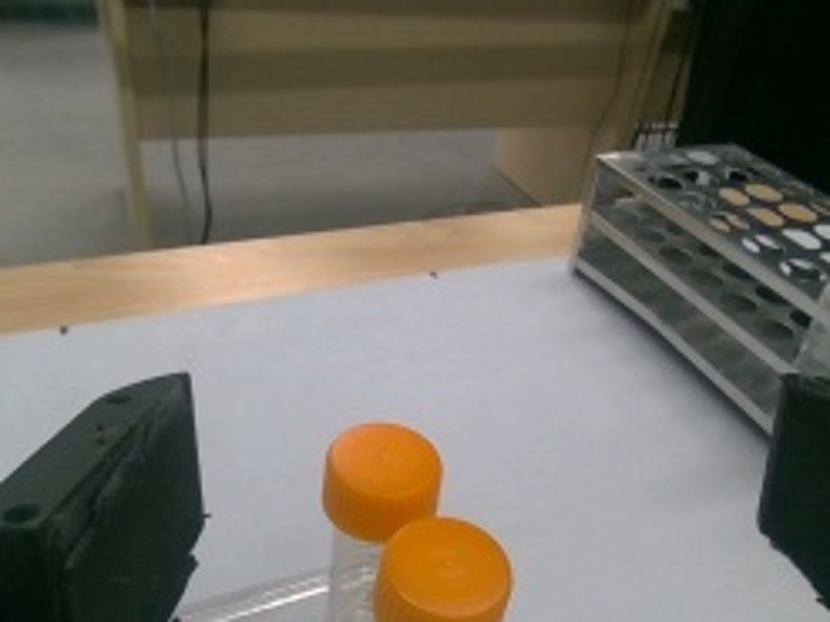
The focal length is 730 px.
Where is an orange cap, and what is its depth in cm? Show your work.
Pixel: (445, 573)
Opposite edges: (378, 590), (509, 590)
Apparent size = 509 - 378 = 131 px
Actual size ≈ 2.0 cm
Depth = focal length · actual size / apparent size = 730 · 2.0 / 131 = 11.1 cm
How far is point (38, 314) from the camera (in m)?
0.391
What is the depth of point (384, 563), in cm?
11.3
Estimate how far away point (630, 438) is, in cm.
32.9
